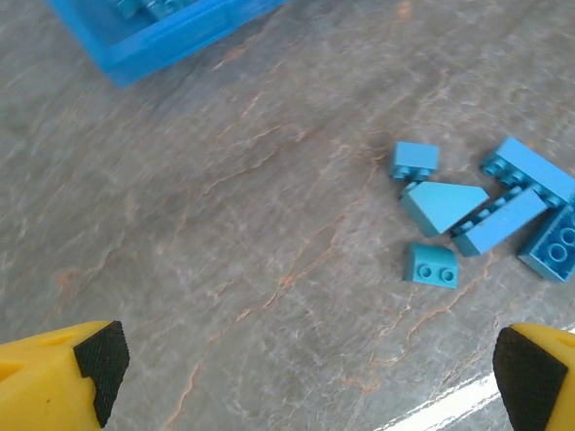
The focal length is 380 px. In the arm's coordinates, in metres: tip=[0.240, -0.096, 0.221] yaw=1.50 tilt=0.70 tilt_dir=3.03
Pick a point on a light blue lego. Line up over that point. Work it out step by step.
Light blue lego: pixel (435, 204)
Going straight down, the gripper lands at: (308, 308)
Offset right in the image: about 0.096 m
Offset up in the image: about 0.074 m
Image right, in the arm's axes = (cos(yaw), sin(yaw)) = (cos(1.50), sin(1.50)) = (0.071, 0.997)
Image up, in the arm's axes = (-sin(yaw), cos(yaw)) = (-0.997, 0.071)
Move = offset right * image right + offset up * image up = 0.096 * (0.071, 0.997) + 0.074 * (-0.997, 0.071) = (-0.067, 0.101) m
Target = tip + move = (0.240, -0.096) + (-0.067, 0.101) = (0.173, 0.005) m
Distance to move = sqrt((-0.067)^2 + 0.101^2) = 0.121 m
Lined up already (within 0.02 m)? 0.121 >= 0.02, so no
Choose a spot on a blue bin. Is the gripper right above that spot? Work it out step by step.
Blue bin: pixel (130, 47)
Going straight down, the gripper lands at: (308, 308)
Offset right in the image: about -0.132 m
Offset up in the image: about 0.195 m
Image right, in the arm's axes = (cos(yaw), sin(yaw)) = (cos(1.50), sin(1.50)) = (0.071, 0.997)
Image up, in the arm's axes = (-sin(yaw), cos(yaw)) = (-0.997, 0.071)
Move = offset right * image right + offset up * image up = -0.132 * (0.071, 0.997) + 0.195 * (-0.997, 0.071) = (-0.204, -0.118) m
Target = tip + move = (0.240, -0.096) + (-0.204, -0.118) = (0.036, -0.214) m
Distance to move = sqrt((-0.204)^2 + (-0.118)^2) = 0.236 m
Lined up (within 0.02 m)? 0.236 >= 0.02, so no
